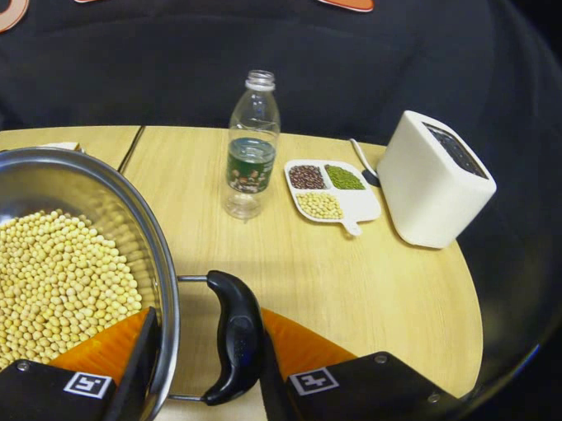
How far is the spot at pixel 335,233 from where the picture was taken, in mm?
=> 386 mm
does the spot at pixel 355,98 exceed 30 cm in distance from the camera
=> yes
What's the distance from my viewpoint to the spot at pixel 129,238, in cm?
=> 15.6 cm
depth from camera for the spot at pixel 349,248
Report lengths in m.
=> 0.370 m
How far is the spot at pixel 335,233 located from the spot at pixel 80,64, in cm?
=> 63.1 cm
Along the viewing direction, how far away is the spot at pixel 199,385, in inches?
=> 7.6 in
